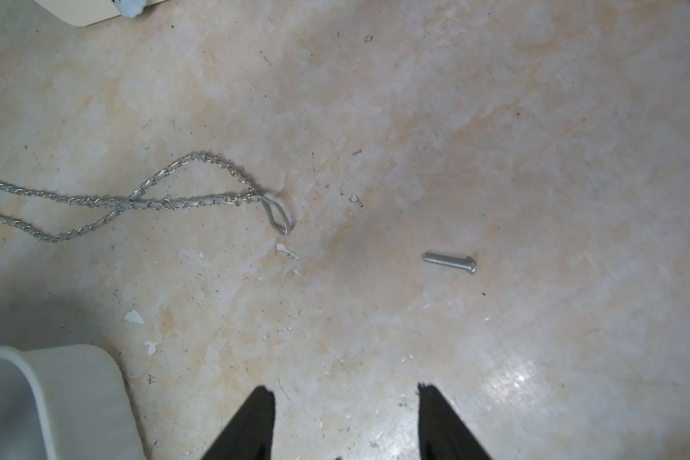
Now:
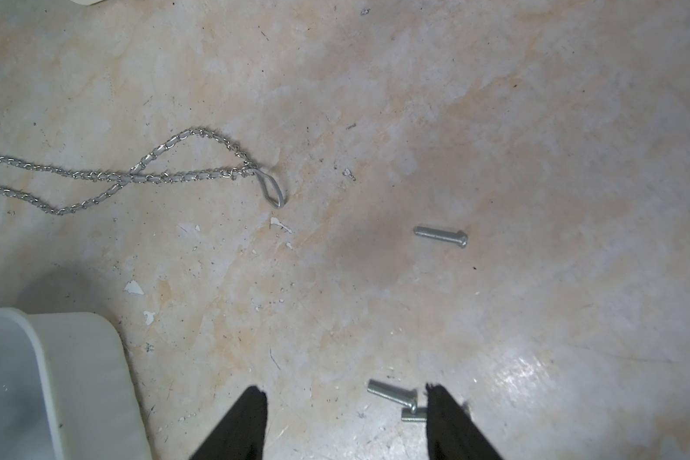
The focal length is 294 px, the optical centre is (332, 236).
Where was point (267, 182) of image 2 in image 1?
[272, 208]
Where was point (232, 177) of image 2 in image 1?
[236, 203]
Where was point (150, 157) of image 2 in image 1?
[150, 182]
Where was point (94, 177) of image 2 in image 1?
[90, 202]
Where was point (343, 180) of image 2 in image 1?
[350, 206]
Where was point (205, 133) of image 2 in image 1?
[207, 159]
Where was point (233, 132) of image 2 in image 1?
[236, 157]
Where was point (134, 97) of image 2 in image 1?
[132, 121]
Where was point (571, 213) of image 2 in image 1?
[576, 239]
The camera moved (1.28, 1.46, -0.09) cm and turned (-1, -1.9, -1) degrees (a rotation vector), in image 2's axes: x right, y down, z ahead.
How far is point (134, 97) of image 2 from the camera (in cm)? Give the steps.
Match in image 1: (132, 121)
Lens distortion: small, but non-square pixels can throw off triangulation
Depth by eye ~ 27.5 cm
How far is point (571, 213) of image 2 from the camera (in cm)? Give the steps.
Match in image 1: (576, 239)
Lens distortion: small
Corrected for the turn = (576, 239) rotated by (1, 1.9, 1) degrees = (593, 238)
Parallax in y = 238 - 213 = 25 px
Pixels from centre = 238 - 236 = 2 px
Depth = (focal length * move down - pixels from centre * move ahead) / parallax = (294 * 1.46 - 2 * (-0.09)) / 25 = (429.24 - (-0.18)) / 25 = 429.42 / 25 = 17.2 cm
